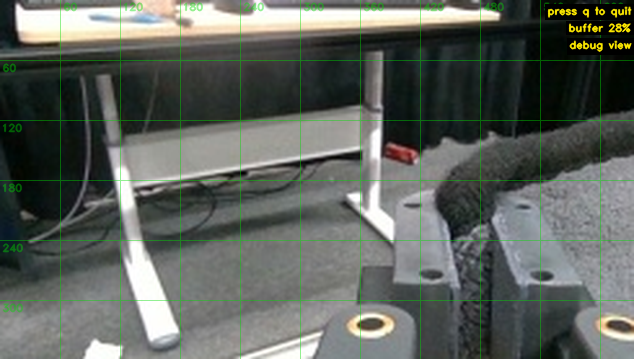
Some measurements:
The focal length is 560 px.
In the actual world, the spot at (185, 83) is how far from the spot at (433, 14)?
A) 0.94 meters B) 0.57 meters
A) 0.94 meters

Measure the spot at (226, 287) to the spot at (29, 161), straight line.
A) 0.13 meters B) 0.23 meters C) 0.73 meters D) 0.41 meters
C) 0.73 meters

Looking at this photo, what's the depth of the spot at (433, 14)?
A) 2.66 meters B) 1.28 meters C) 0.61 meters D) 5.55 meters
B) 1.28 meters

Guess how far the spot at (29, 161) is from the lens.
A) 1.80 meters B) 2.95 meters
A) 1.80 meters

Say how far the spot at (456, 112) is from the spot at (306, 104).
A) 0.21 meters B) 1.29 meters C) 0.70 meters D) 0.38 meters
C) 0.70 meters

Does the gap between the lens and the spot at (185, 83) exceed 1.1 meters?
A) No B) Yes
B) Yes

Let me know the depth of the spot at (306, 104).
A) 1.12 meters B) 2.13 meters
B) 2.13 meters

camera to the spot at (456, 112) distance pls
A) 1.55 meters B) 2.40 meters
B) 2.40 meters

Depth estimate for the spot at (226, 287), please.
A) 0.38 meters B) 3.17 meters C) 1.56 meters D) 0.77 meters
C) 1.56 meters

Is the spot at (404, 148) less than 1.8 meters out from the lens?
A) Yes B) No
B) No

